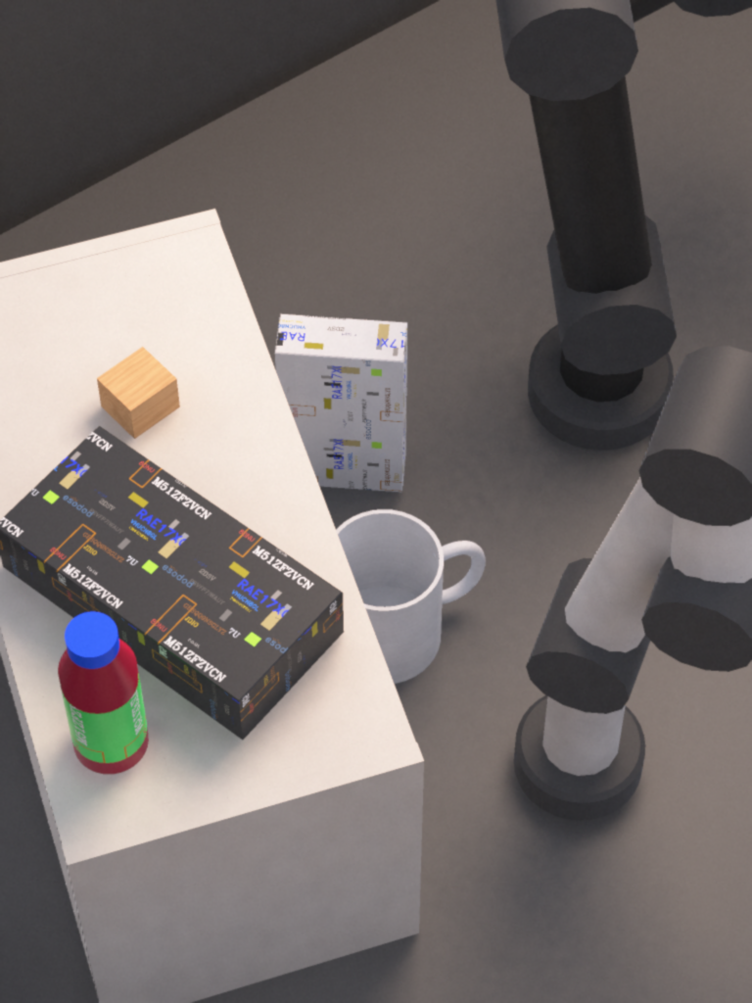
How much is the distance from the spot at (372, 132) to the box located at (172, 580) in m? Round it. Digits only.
0.7
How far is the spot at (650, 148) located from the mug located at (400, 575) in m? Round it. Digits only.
0.5
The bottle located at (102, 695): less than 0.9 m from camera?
no
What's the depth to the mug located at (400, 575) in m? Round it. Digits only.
1.9
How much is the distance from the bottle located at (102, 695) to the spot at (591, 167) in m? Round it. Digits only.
0.5
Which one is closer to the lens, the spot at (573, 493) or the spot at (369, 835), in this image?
spot at (369, 835)
